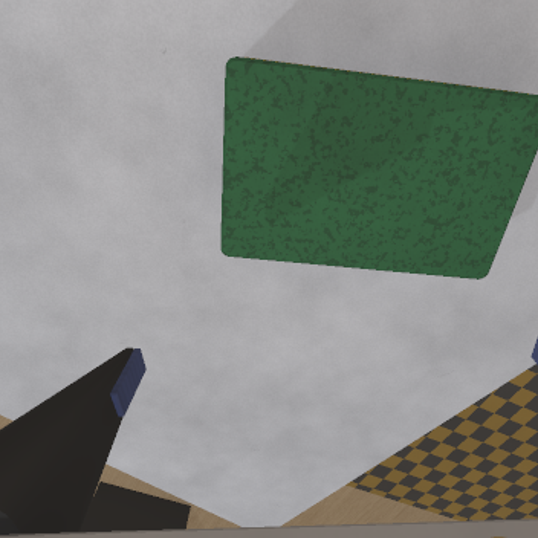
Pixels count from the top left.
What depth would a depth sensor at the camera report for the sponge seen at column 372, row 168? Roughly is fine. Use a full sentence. From where the picture was taken, the sponge seen at column 372, row 168 is about 12 centimeters away.
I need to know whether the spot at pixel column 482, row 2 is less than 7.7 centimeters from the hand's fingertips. no
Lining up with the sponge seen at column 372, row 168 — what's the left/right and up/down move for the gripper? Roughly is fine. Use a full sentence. Aligning the claw with the sponge seen at column 372, row 168 in the end effector's frame takes 1 centimeter to the right and 4 centimeters up.
